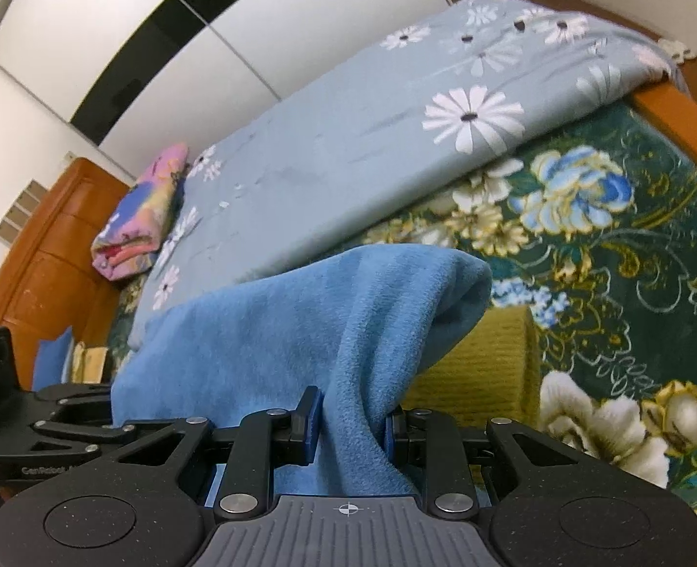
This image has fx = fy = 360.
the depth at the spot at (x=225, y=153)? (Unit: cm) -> 149.6 cm
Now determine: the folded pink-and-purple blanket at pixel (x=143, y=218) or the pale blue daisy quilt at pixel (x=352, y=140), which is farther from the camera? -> the folded pink-and-purple blanket
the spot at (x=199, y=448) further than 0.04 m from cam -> yep
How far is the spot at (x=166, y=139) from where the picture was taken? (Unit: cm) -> 189.1 cm
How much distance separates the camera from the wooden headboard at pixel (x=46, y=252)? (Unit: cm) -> 125.5 cm
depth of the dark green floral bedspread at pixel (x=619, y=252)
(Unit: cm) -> 37.3 cm
